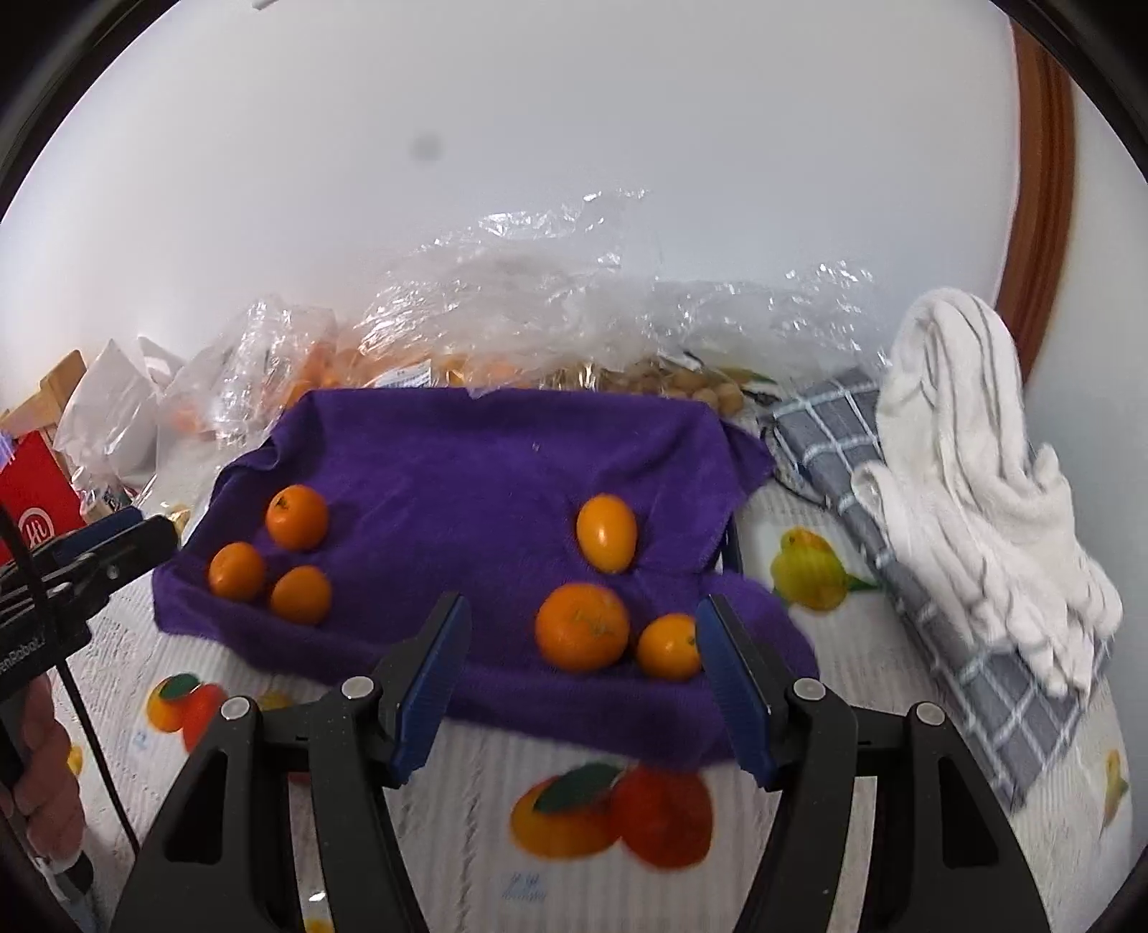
Question: Taking max over x of the image's centre point and the white towel seen at (961, 443), which would be picked, the centre or the object?
Answer: the object

Question: If you ran np.fliplr on the photo, which side would the white towel seen at (961, 443) appear on, right or left?
Answer: left

